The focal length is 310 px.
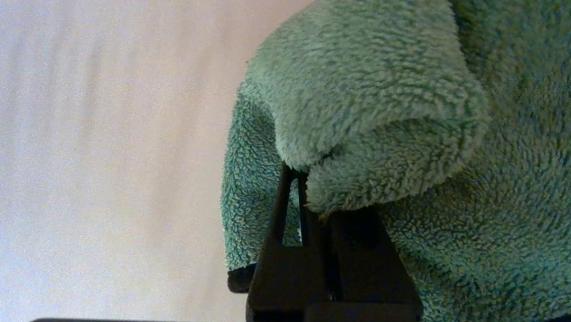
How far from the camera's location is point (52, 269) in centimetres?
21.7

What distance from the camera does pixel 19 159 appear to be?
0.21m

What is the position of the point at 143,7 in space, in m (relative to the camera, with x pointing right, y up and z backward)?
(-0.084, 0.091, -0.186)

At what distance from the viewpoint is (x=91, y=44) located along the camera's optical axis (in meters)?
0.20

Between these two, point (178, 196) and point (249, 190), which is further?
point (178, 196)

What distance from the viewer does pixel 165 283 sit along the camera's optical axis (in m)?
0.21

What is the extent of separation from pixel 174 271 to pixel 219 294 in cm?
3.4

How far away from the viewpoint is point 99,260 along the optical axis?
212 millimetres

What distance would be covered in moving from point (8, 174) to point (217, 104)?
0.15 meters

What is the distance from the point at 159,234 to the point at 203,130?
0.245 ft

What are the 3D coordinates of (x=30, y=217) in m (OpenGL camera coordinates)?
(-0.174, -0.038, -0.211)

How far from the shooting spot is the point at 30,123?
206 millimetres

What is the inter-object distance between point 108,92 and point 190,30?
6.6cm

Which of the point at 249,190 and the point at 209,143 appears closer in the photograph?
the point at 249,190

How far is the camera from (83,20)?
0.636 ft

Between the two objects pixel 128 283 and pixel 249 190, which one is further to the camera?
pixel 128 283

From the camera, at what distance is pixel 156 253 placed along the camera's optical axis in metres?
0.20

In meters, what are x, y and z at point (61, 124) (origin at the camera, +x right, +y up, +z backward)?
(-0.146, 0.024, -0.203)

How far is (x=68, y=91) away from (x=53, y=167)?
52mm

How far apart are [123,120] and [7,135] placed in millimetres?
84

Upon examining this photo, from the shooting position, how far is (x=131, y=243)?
207 millimetres
